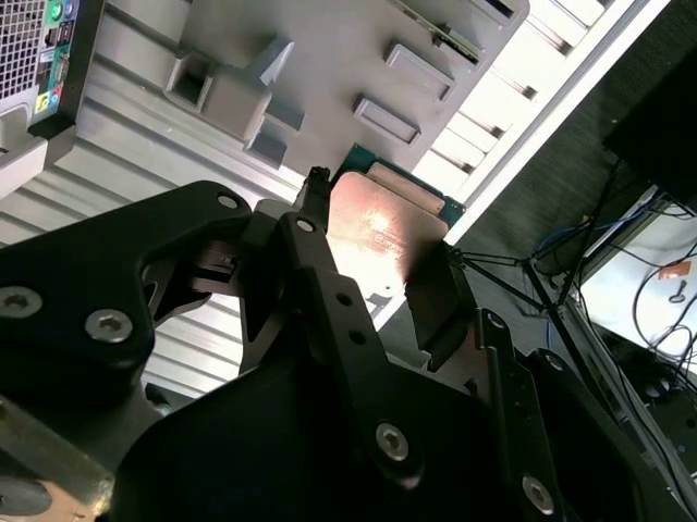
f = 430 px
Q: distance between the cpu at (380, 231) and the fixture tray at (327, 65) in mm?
242
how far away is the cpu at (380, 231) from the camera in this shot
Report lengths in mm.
148
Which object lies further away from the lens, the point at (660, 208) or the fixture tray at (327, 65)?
point at (660, 208)
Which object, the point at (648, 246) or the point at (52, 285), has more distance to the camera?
point at (648, 246)
